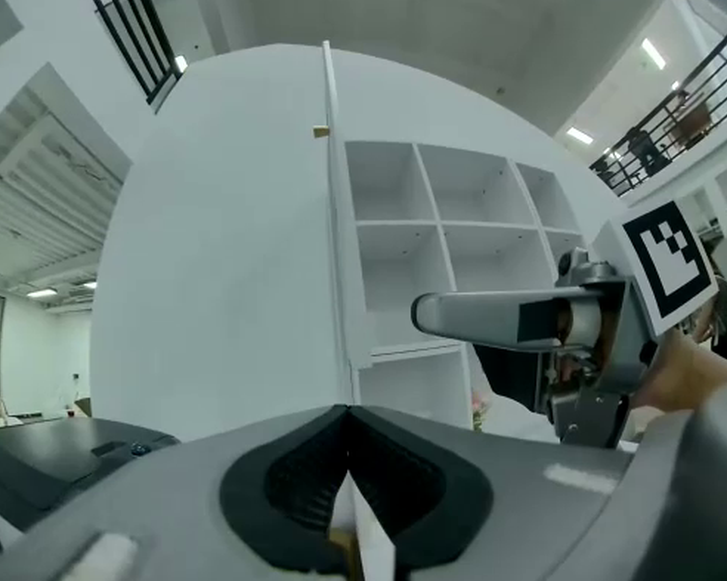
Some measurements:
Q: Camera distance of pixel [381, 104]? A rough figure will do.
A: Somewhere near 41in.
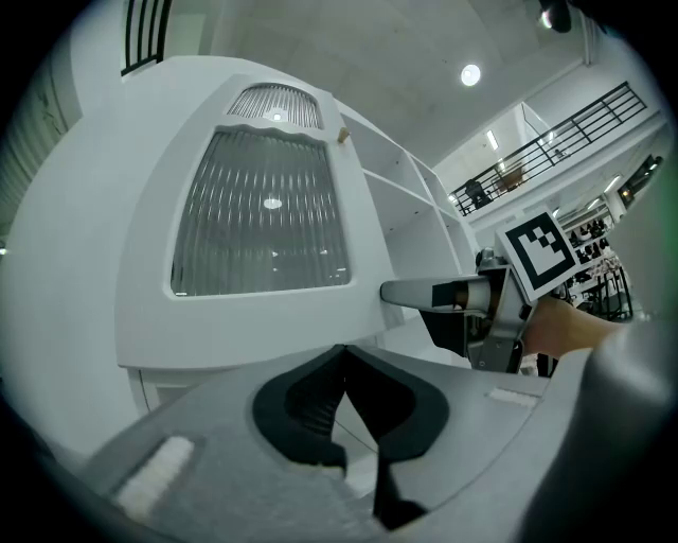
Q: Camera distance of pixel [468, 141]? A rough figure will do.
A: Somewhere near 119in.
